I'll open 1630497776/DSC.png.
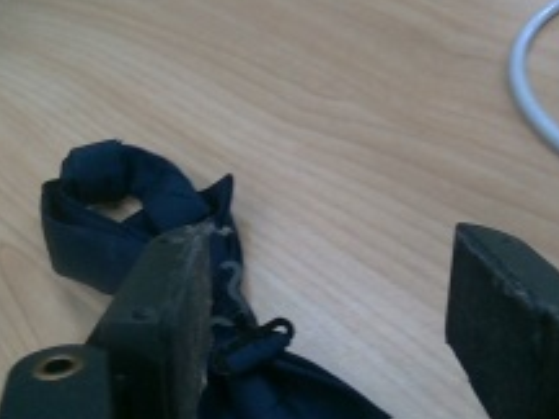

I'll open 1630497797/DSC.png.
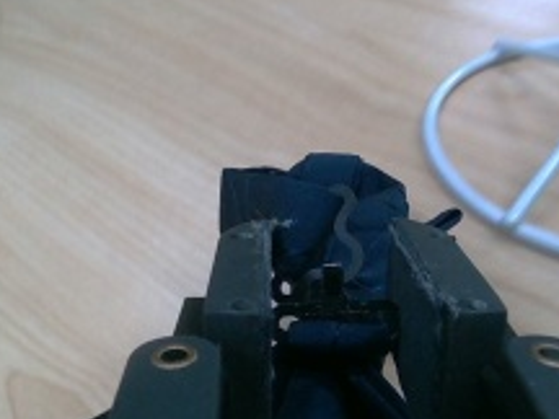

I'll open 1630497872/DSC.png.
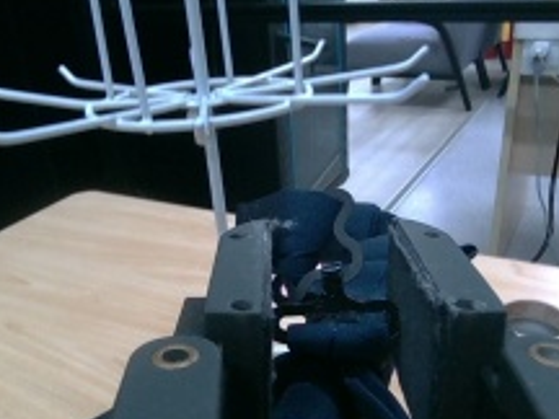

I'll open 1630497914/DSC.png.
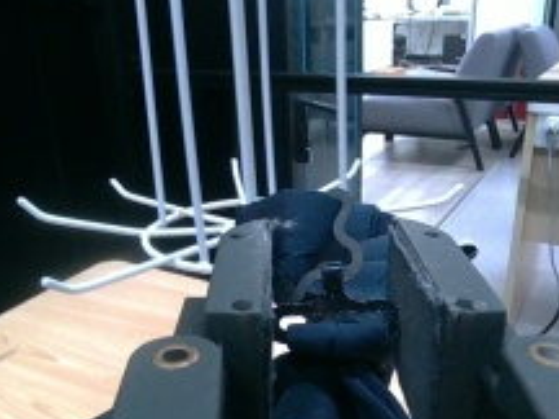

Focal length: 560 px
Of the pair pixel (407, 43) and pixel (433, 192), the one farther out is pixel (407, 43).
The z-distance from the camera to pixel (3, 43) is 1303 mm.
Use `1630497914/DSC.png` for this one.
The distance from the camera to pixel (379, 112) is 3287 mm.
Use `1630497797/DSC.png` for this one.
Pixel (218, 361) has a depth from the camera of 69 mm.
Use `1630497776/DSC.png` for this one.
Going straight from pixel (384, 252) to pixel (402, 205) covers 20 mm.
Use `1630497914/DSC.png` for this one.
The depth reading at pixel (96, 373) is 498 mm.
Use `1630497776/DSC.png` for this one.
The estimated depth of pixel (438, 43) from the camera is 235 mm.
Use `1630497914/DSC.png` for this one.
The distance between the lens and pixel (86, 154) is 1535 mm.
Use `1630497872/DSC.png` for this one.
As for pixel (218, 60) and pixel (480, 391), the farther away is pixel (218, 60).
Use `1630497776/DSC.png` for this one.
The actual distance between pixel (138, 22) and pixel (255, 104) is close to 102 mm.
